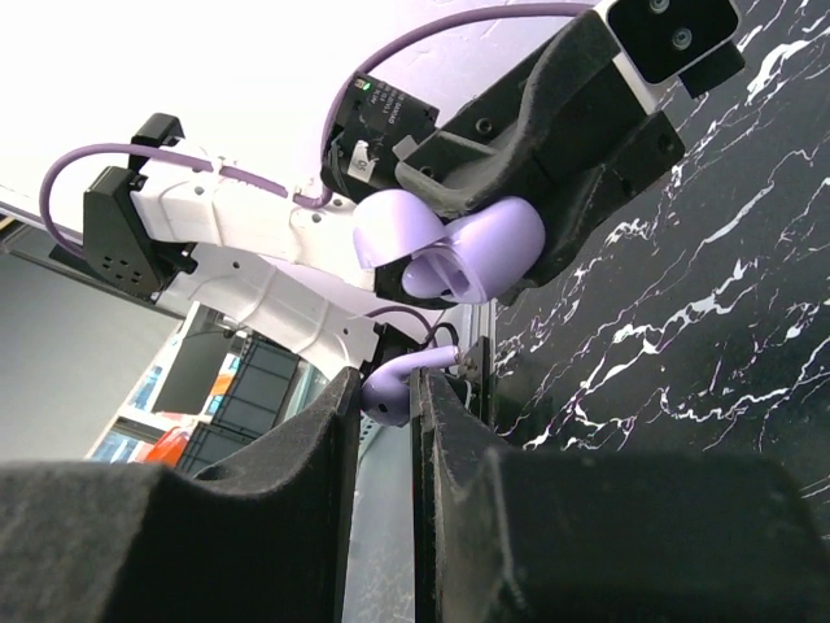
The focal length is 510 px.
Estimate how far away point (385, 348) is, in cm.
52.1
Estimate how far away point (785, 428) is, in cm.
22.2
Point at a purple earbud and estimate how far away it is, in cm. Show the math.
Location: (384, 396)
Edge pixels: (372, 418), (430, 349)
Span in the image = sqrt((430 - 372)^2 + (418 - 349)^2) = 90 px
Actual span: about 2.6 cm
Depth = focal length * actual span / span in the image = 510 * 2.6 / 90 = 14.7 cm
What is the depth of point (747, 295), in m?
0.271
